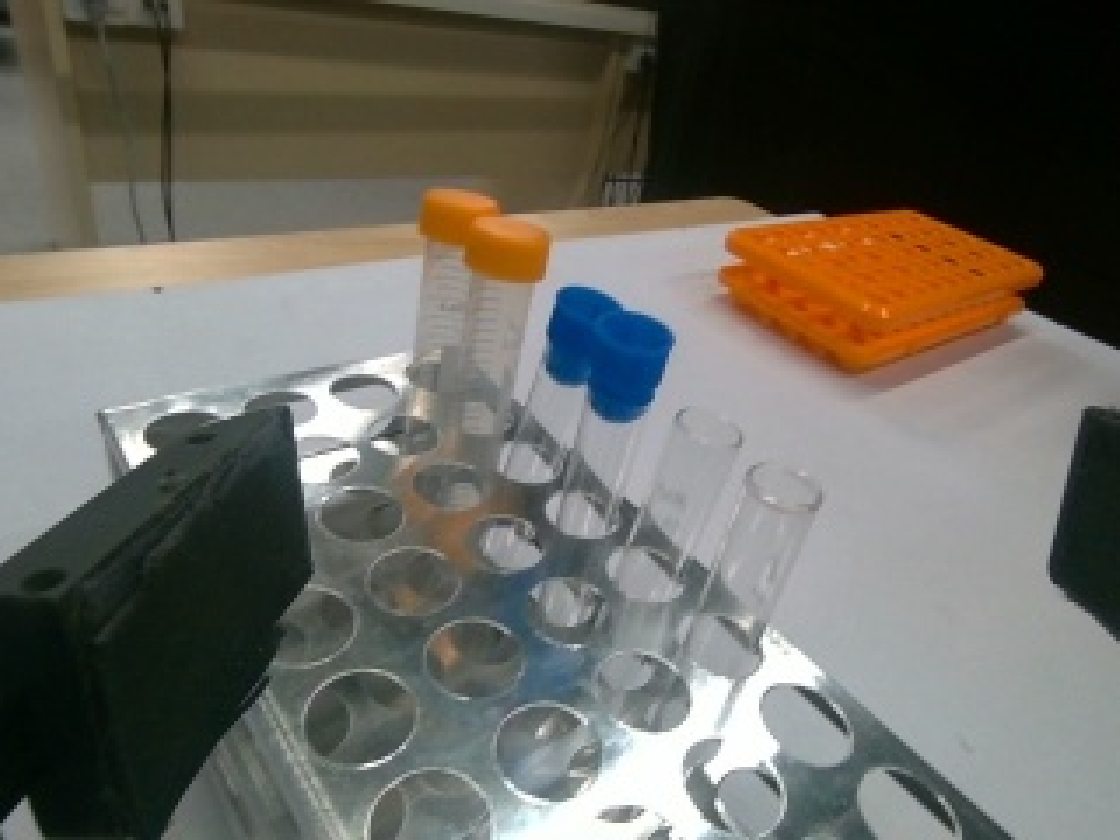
The real width of the orange cap at pixel (509,246) is roughly 20 mm.
The orange cap at pixel (509,246) lies at roughly 182 mm from the camera.
